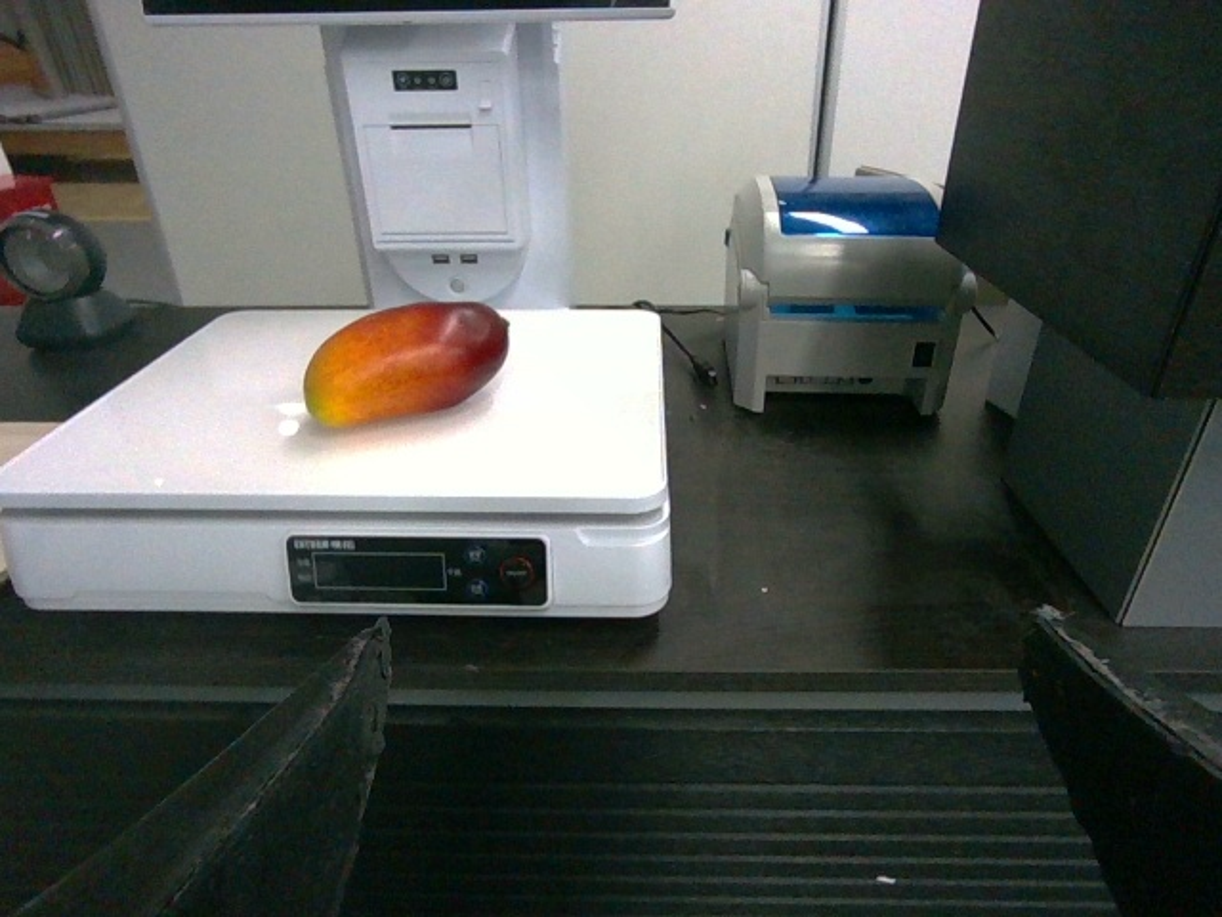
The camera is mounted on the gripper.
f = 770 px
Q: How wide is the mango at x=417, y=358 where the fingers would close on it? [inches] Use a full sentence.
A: To grasp the mango at x=417, y=358, the gripper must open about 2.3 in.
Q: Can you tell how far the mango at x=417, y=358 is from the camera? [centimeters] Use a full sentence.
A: The distance between the lens and the mango at x=417, y=358 is 41.9 cm.
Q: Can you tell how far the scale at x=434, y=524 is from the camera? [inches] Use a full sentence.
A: The range from the camera to the scale at x=434, y=524 is 15.0 in.
